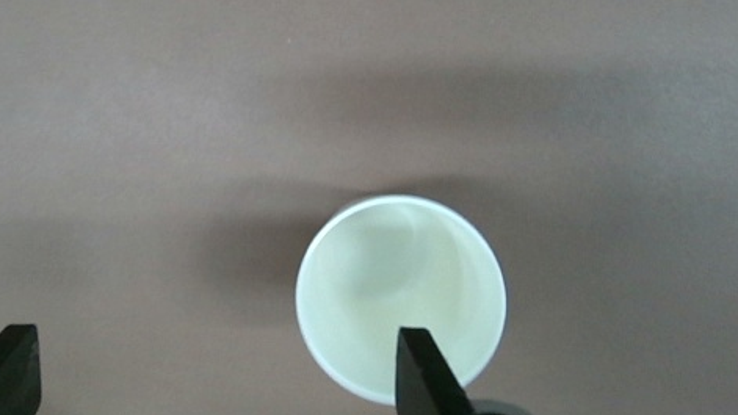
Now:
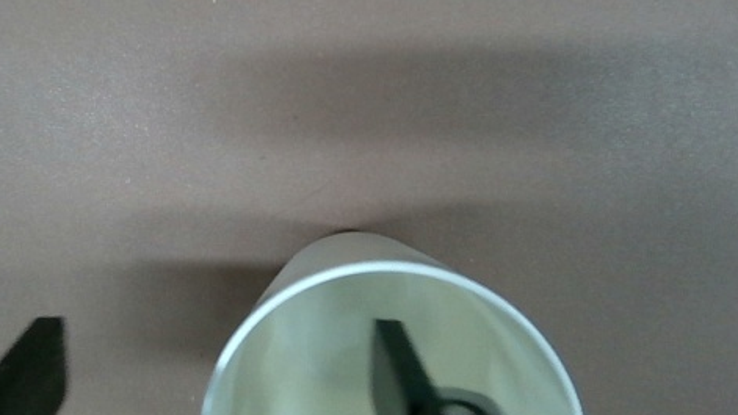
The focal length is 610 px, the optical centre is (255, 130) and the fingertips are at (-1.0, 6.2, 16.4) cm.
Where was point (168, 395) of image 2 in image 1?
[256, 303]
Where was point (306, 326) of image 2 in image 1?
[346, 255]
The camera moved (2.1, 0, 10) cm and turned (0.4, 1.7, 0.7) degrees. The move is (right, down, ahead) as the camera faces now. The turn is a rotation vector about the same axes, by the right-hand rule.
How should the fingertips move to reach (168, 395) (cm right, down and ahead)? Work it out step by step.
In image 1: (256, 303)
Lens distortion: small
With the camera's turn undone = (256, 303) rotated by (-0.4, -1.7, -0.7) degrees = (240, 308)
Shift in y = 308 - 395 = -87 px
Pixels from centre = 308 - 130 = 178 px
Depth = (focal length × move down - pixels from centre × move ahead) / shift = (610 × 0 - 178 × 10) / (-87) = (0 - 1780) / (-87) = -1780 / (-87) = 20.5 cm
Right of the camera = (x - centre x) × depth / focal length = (168 - 255) × 20.5 / 610 = -2.9 cm
Down from the camera = (y - centre y) × depth / focal length = (395 - 130) × 20.5 / 610 = 8.9 cm
From the fingertips = (right, down, depth) - fingertips = (-2.9, 8.9, 20.5) - (-1.0, 6.2, 16.4) = (-1.9, 2.7, 4.1) cm
Would the fingertips close on that exact spot? no
